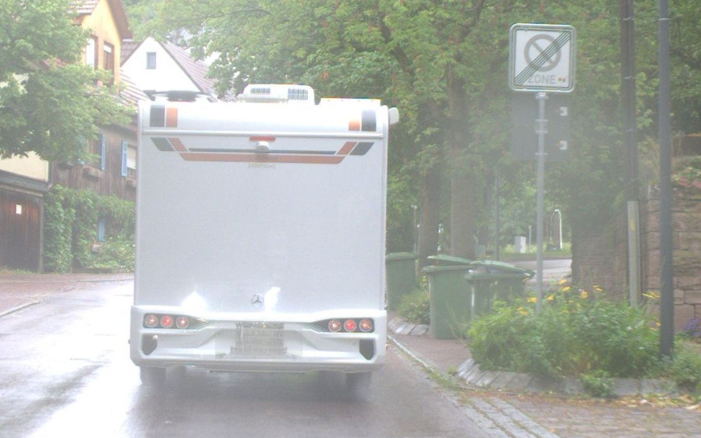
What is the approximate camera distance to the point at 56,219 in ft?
203

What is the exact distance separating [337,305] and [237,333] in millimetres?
885

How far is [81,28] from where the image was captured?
53.4 m

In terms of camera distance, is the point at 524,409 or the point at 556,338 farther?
the point at 556,338

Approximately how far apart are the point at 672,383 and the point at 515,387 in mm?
1523

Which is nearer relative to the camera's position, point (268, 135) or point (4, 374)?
point (268, 135)

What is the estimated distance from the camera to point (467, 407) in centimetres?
1841

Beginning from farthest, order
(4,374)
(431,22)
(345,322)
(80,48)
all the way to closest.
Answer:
(80,48)
(431,22)
(4,374)
(345,322)

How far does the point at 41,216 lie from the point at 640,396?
42.8 metres

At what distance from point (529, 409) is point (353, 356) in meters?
1.62

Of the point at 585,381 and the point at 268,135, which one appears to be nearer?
the point at 268,135

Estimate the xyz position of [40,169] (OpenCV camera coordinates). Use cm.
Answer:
(-914, -146, 6257)

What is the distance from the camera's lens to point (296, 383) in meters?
18.0

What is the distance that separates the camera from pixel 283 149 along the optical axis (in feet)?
59.5

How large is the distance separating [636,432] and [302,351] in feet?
10.2

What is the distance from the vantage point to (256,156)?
18171mm

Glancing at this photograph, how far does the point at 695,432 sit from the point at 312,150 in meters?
4.08

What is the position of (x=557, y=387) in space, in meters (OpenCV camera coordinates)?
(1.90, 1.55, 19.64)

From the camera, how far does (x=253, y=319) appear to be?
712 inches

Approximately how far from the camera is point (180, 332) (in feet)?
59.2

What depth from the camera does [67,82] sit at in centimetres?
5405

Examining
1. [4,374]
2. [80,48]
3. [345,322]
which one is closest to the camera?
[345,322]

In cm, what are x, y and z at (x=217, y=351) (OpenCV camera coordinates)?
(-113, 112, 1805)
